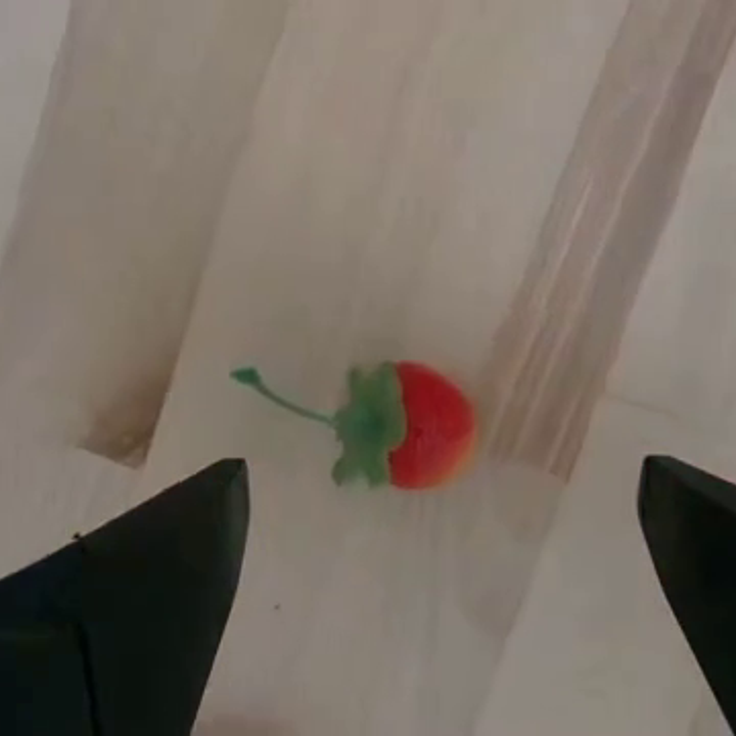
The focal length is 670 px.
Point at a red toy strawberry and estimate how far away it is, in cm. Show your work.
Location: (405, 420)
Edges: (352, 368), (356, 476)
Size in pixels = sqrt((356 - 352)**2 + (476 - 368)**2) = 108 px
Real size ~ 2.4 cm
Depth = focal length * real size / size in pixels = 670 * 2.4 / 108 = 14.9 cm
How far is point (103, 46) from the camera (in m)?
0.15
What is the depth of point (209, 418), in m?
0.15
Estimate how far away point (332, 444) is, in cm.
15.1
